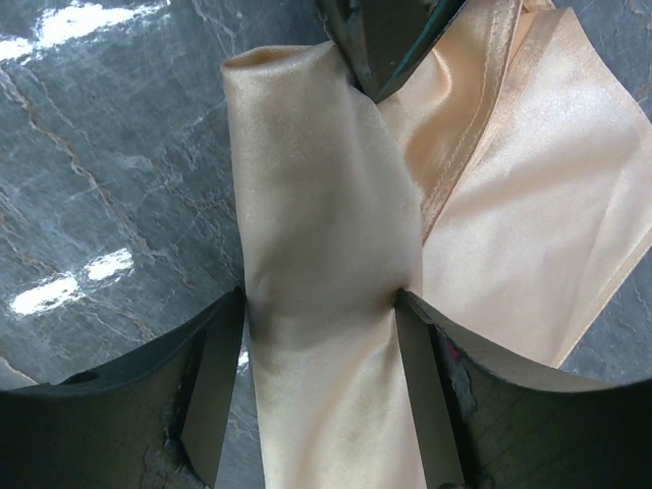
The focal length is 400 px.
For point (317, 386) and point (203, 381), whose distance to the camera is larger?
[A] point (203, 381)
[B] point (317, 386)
[B] point (317, 386)
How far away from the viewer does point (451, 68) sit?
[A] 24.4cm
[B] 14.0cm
[B] 14.0cm
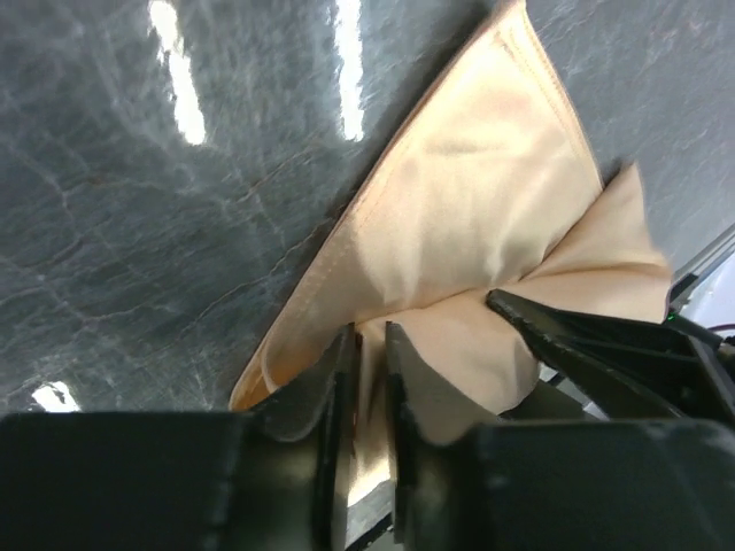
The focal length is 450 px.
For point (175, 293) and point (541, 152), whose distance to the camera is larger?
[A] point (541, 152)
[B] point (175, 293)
[A] point (541, 152)
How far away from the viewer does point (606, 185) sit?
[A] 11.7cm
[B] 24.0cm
[B] 24.0cm
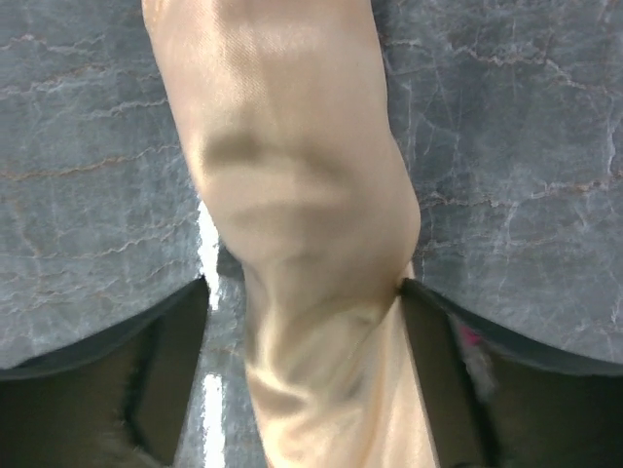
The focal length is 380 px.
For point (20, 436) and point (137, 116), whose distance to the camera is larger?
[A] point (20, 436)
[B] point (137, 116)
[B] point (137, 116)
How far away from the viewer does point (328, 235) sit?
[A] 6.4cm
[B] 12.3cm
[B] 12.3cm
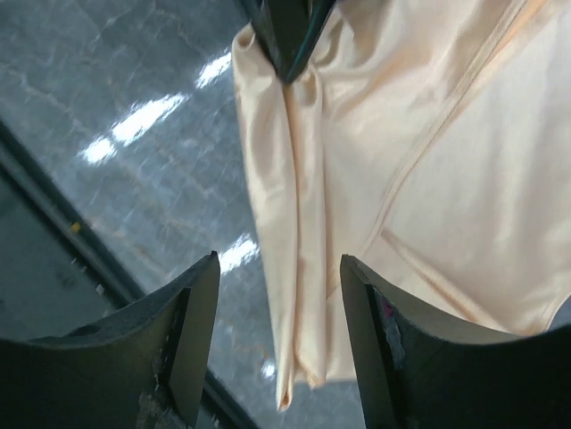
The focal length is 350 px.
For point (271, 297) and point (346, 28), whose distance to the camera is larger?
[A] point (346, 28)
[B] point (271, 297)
[B] point (271, 297)
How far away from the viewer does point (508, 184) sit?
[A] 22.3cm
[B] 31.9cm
[A] 22.3cm
